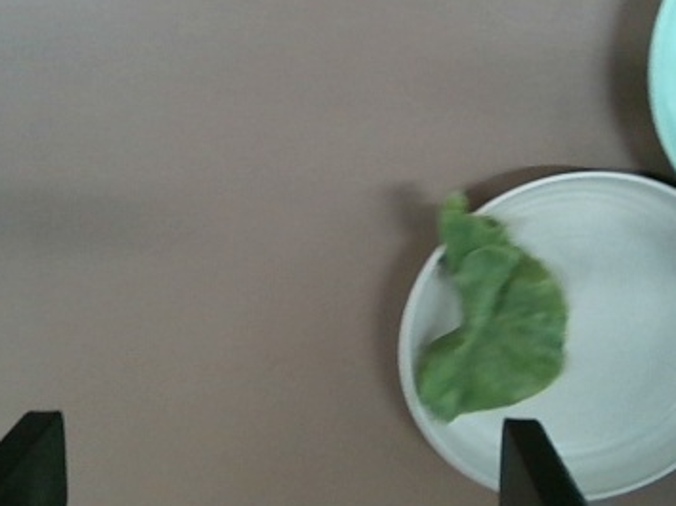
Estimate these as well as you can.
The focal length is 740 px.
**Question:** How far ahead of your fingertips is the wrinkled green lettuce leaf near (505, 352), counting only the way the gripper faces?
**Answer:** roughly 0.254 m

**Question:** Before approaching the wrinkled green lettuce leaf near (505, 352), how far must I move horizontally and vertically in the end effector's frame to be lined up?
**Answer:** right by 0.110 m and down by 0.062 m

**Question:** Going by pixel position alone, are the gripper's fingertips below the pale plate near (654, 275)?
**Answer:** yes

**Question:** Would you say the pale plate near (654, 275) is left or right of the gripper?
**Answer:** right

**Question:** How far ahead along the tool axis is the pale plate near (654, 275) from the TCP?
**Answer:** roughly 0.255 m

